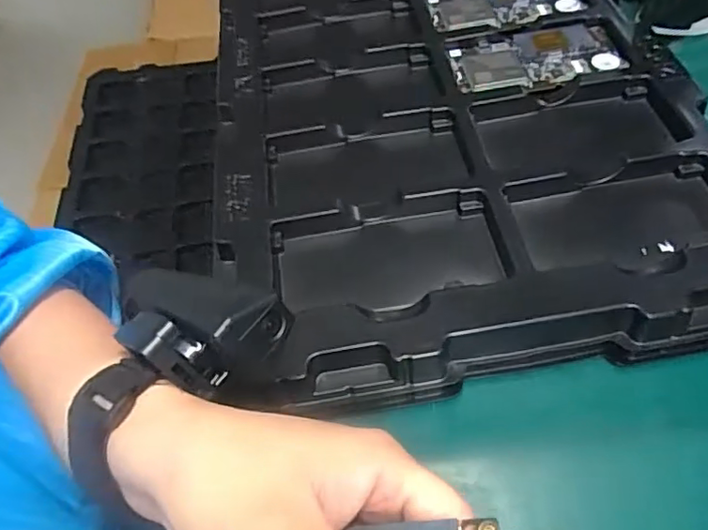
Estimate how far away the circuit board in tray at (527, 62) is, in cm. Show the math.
Edge pixels: (452, 72), (616, 47)
Actual span ≈ 12.6 cm
Apparent span = √((616 − 452)² + (72 − 47)²) = 166 px
Focal length ≈ 560 px
Distance = focal length × actual span / apparent span = 560 × 12.6 / 166 = 42.5 cm
